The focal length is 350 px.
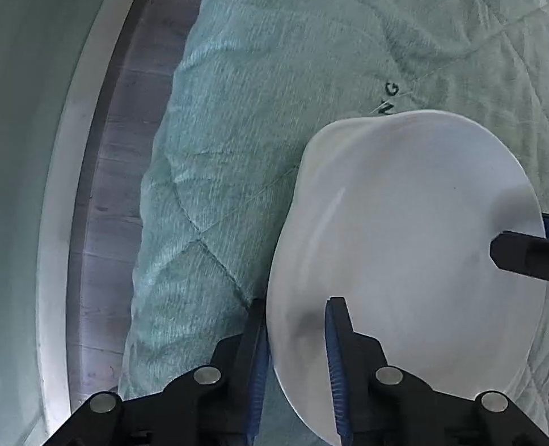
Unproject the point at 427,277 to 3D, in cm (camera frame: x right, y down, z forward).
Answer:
(6.6, 2.4, 13.9)

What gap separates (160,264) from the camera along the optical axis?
11.4 centimetres

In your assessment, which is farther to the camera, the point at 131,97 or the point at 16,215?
the point at 131,97

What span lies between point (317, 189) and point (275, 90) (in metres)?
0.039

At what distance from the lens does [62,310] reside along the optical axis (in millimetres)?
531

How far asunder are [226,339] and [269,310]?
0.018 m

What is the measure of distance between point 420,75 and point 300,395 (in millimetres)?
141

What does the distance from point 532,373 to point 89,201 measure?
2.102 feet

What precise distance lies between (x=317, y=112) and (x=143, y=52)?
59.1 cm

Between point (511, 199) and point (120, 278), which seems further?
point (120, 278)

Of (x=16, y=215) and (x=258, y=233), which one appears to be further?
(x=16, y=215)

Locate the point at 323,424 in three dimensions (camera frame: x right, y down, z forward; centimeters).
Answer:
(1.7, 7.5, 11.2)

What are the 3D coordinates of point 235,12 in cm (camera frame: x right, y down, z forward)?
(-1.6, -8.0, 11.6)

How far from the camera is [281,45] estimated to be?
119mm

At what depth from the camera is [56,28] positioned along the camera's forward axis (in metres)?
0.458

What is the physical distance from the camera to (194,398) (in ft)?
0.223

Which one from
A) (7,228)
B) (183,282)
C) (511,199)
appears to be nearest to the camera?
(183,282)

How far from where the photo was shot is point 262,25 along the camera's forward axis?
117 mm

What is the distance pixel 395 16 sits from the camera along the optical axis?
5.23 inches

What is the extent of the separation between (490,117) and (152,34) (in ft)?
2.067

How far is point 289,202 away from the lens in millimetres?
121

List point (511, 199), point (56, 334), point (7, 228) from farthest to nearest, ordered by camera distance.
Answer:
point (56, 334), point (7, 228), point (511, 199)

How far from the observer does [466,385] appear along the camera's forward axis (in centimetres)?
13.8
